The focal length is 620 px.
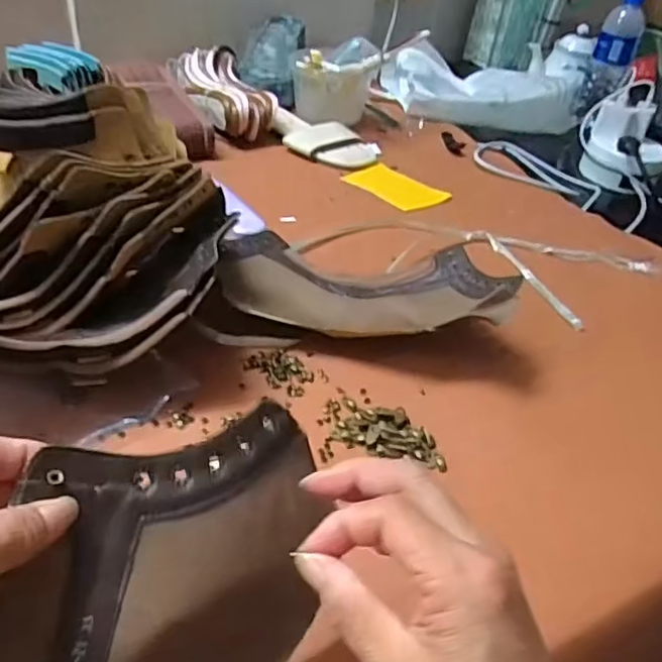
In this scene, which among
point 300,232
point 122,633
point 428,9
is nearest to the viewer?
point 122,633

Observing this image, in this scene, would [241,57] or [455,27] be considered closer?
[241,57]

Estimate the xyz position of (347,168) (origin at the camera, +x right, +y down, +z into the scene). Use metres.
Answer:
(0.023, -0.226, 0.854)

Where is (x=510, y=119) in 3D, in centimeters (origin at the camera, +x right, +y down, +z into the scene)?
(29.2, -34.5, 100.3)

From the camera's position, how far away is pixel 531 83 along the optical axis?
1020mm

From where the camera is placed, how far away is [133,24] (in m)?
1.047

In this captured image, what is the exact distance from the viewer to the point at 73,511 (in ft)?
0.800

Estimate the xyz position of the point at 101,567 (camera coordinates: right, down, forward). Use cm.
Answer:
(-9.3, 9.6, 24.8)

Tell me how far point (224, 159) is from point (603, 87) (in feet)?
2.341

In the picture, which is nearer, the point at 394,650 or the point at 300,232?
the point at 394,650

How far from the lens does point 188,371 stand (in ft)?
1.662

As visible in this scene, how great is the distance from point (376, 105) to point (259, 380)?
66.4cm

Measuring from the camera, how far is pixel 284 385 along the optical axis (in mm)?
502

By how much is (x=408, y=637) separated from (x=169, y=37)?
43.90 inches

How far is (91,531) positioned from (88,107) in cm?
43.5

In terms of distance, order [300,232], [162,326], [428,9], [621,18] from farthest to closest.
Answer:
[428,9]
[621,18]
[300,232]
[162,326]

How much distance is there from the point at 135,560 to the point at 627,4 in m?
1.094

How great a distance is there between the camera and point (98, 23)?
1011 mm

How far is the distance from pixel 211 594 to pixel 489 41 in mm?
1259

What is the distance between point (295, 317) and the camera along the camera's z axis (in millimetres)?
536

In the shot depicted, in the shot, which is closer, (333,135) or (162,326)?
(162,326)

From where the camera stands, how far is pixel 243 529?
279mm

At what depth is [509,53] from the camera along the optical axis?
122.6 cm
